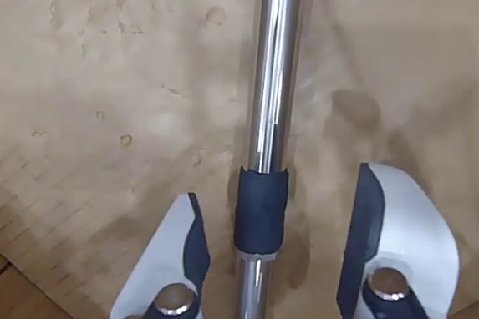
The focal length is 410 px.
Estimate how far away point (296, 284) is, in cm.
19.3
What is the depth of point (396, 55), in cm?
16.0
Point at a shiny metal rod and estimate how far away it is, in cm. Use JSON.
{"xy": [280, 12], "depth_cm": 13.5}
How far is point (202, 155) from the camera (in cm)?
16.8
